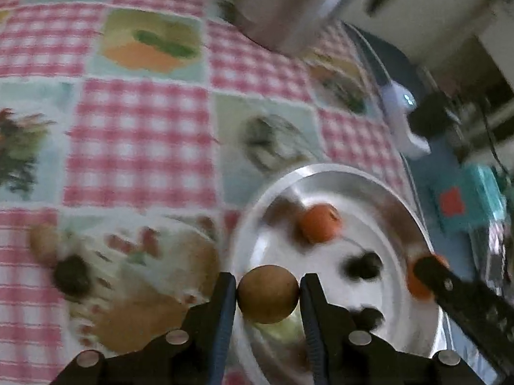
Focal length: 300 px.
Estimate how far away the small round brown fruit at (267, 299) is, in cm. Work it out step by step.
Actual size ~ 2.5 cm
Edges: (267, 264), (267, 324)
Size in the image = 324 - 264 = 60 px
Distance from the camera = focal length * actual size / size in the image = 300 * 2.5 / 60 = 12.5 cm
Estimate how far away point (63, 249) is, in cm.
16.7
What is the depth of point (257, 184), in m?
0.255
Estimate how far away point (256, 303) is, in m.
0.114
